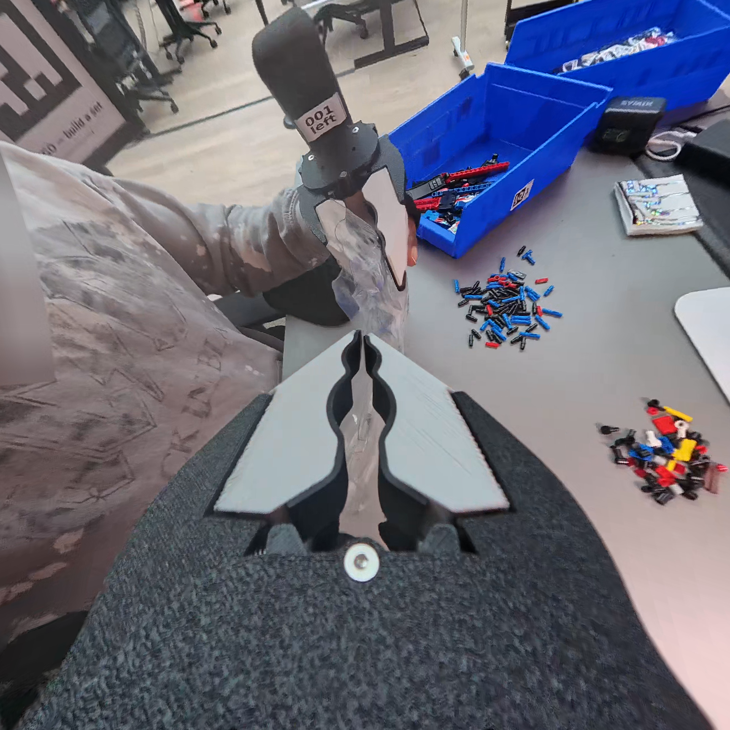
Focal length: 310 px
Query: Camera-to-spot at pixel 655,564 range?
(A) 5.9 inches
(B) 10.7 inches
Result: B
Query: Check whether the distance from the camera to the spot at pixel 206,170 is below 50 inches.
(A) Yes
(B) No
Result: B
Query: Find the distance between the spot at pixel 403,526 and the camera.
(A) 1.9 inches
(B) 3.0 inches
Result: B
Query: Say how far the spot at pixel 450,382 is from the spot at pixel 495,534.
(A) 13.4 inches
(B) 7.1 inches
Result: A
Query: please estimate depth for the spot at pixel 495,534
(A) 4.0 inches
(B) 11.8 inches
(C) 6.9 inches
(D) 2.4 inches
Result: D
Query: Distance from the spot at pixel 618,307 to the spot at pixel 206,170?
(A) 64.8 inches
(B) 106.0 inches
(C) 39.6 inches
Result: B
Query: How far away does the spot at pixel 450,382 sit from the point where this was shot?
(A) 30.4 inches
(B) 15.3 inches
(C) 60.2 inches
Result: B
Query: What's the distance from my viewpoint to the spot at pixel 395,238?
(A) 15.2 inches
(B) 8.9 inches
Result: B
